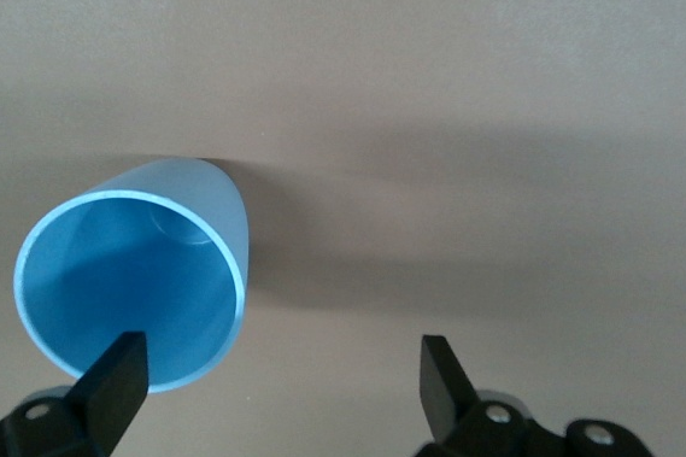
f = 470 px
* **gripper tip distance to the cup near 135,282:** 0.100 meters
